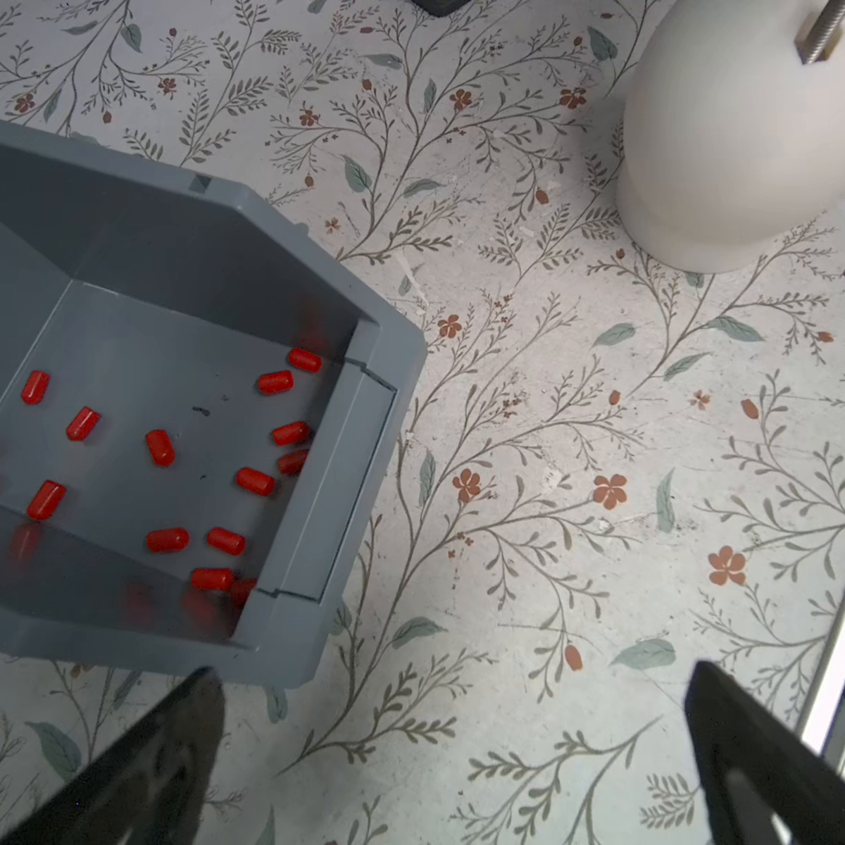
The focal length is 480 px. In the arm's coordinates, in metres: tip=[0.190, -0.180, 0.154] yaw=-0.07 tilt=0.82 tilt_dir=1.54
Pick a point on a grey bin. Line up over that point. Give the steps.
Grey bin: pixel (349, 470)
Where the gripper would land: (461, 640)
Error right in the picture: about -0.045 m
Error up in the picture: about 0.066 m
Picture right, in the arm's axes = (cos(yaw), sin(yaw)) = (cos(-0.07), sin(-0.07)) = (0.998, -0.070)
Picture up, in the arm's axes = (-sin(yaw), cos(yaw)) = (0.070, 0.998)
Move = error right * picture right + error up * picture up = -0.045 * (0.998, -0.070) + 0.066 * (0.070, 0.998) = (-0.040, 0.069) m
New position = tip + move = (0.190, -0.180) + (-0.040, 0.069) = (0.150, -0.111) m
Length of the move = sqrt((-0.040)^2 + 0.069^2) = 0.080 m
Lined up before moving (within 0.02 m)? 0.080 >= 0.02, so no
